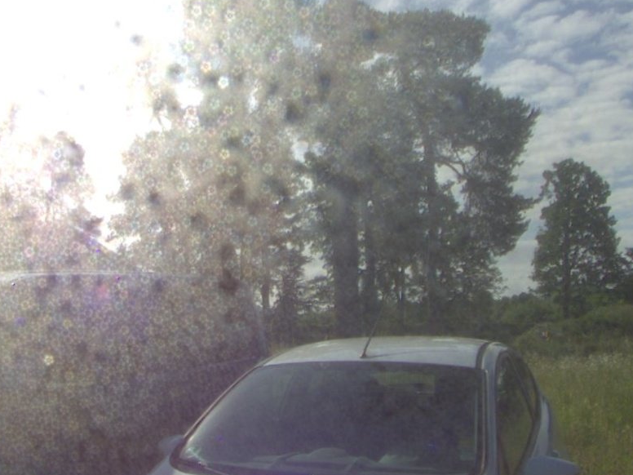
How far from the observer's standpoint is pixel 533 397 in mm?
4552

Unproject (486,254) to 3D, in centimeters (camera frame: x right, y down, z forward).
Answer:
(921, 103, 4764)

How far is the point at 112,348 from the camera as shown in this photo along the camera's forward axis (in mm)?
4764

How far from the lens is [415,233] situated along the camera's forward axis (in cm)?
5571

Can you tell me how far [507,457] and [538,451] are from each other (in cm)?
71

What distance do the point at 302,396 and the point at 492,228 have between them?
4221 cm

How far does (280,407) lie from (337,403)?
0.33 meters

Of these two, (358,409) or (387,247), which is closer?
(358,409)

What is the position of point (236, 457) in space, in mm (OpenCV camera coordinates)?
(-368, 987, 3684)

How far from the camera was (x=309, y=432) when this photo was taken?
181 inches

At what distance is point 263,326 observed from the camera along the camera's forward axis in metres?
6.72

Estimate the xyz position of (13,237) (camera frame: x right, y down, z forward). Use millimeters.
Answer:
(-25116, -265, 64151)

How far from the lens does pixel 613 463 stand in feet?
24.8

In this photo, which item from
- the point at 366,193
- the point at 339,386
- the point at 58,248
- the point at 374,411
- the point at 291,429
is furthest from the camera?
the point at 58,248

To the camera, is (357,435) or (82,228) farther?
(82,228)

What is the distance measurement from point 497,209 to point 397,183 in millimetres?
5391

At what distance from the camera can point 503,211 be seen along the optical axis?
4611 centimetres

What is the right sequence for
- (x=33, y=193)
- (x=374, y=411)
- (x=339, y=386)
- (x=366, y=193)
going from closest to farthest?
(x=339, y=386) < (x=374, y=411) < (x=366, y=193) < (x=33, y=193)

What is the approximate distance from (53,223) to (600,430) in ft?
196

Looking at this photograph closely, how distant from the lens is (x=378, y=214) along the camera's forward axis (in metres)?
56.7

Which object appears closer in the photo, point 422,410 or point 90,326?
point 90,326

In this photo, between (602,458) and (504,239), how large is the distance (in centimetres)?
3872

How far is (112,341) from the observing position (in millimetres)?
4842
